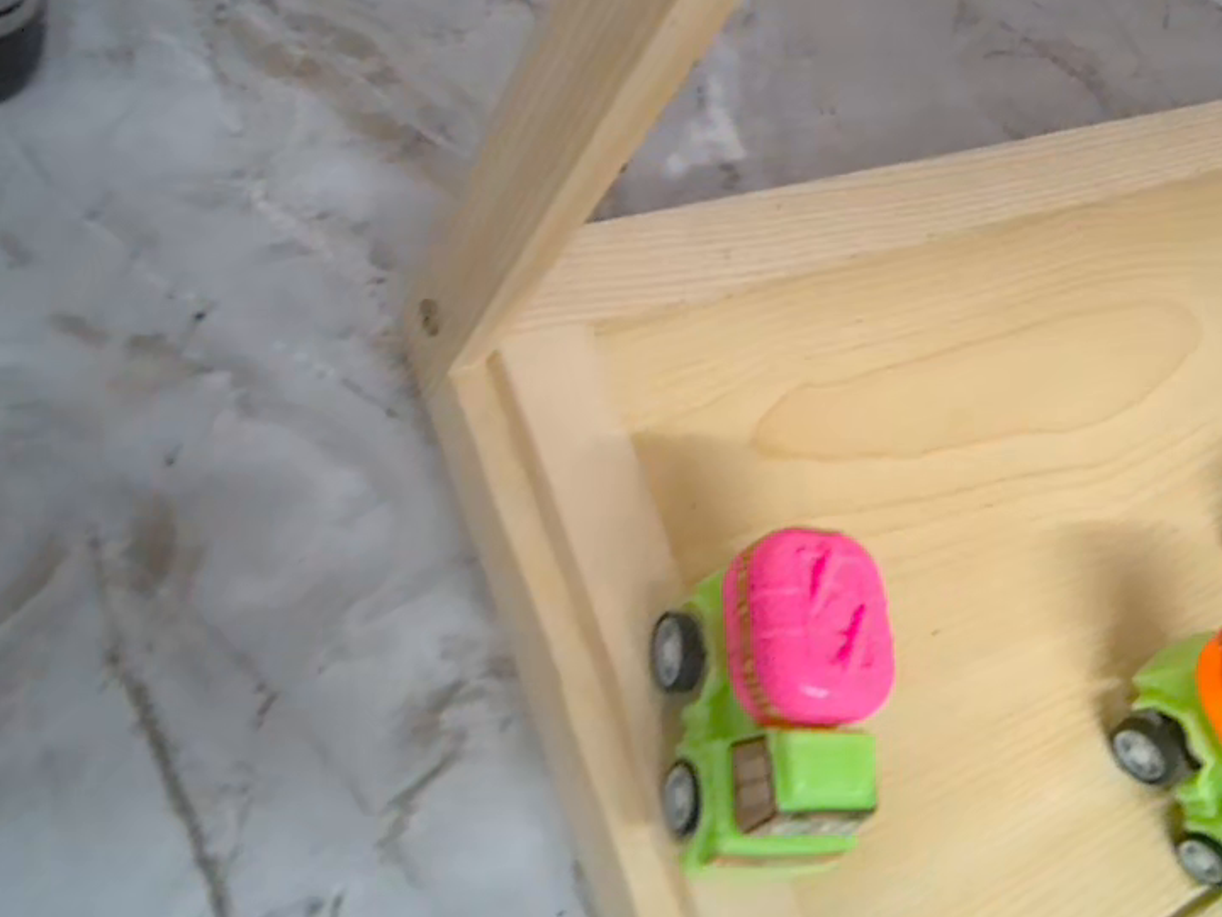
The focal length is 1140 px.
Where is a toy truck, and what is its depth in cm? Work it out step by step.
Position in the image: (778, 647)
Edge pixels: (762, 539), (788, 871)
Size in the image = √((788 − 762)² + (871 − 539)²) = 333 px
True size ≈ 5.1 cm
Depth = focal length × true size / size in the image = 1140 × 5.1 / 333 = 17.5 cm
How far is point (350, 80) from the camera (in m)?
0.247
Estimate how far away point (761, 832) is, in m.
0.181
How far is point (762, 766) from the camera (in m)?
0.178
